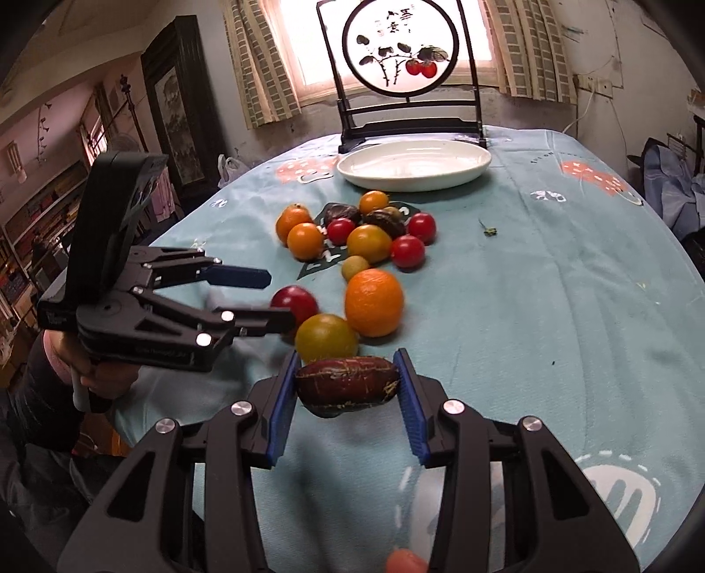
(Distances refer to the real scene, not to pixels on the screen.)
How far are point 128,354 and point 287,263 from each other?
199mm

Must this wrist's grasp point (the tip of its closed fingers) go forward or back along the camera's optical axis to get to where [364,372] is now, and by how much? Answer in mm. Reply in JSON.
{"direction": "back", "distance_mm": 31}

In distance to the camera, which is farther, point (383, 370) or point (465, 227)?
point (465, 227)

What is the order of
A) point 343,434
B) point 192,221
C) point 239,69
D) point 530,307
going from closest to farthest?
point 343,434 < point 530,307 < point 192,221 < point 239,69

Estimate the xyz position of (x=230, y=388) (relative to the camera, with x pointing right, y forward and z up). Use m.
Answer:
(-0.083, 0.166, -0.069)

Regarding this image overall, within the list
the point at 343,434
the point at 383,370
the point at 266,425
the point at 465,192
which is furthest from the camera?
the point at 465,192

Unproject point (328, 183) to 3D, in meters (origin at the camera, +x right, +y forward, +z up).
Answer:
(-0.036, 0.447, 0.183)

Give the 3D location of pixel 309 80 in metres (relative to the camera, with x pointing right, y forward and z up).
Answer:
(-0.220, 1.165, 1.148)

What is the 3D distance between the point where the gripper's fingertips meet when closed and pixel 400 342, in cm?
5.6

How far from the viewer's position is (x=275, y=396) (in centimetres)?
8.4

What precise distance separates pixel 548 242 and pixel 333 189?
324 millimetres

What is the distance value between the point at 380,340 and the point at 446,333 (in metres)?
0.045

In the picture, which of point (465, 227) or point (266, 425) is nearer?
point (266, 425)

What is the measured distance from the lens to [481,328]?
0.165 m

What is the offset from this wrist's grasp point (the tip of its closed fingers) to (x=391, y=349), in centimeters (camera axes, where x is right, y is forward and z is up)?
(2.7, 4.3, -0.4)

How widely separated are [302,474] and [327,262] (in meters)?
0.197

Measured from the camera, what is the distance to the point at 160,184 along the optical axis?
1558 millimetres

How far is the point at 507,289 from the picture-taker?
183mm

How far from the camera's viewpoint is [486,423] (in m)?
0.066

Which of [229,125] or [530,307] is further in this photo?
[229,125]

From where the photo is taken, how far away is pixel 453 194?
330mm

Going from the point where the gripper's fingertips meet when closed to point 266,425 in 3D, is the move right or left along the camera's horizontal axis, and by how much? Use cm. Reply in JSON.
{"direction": "left", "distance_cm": 2.6}

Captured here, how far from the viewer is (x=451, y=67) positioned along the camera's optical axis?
41.0cm

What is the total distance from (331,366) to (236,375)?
0.360 ft

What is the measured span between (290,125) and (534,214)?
1.443 m

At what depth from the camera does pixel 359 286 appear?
172 millimetres

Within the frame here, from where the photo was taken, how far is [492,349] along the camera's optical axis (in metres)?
0.150
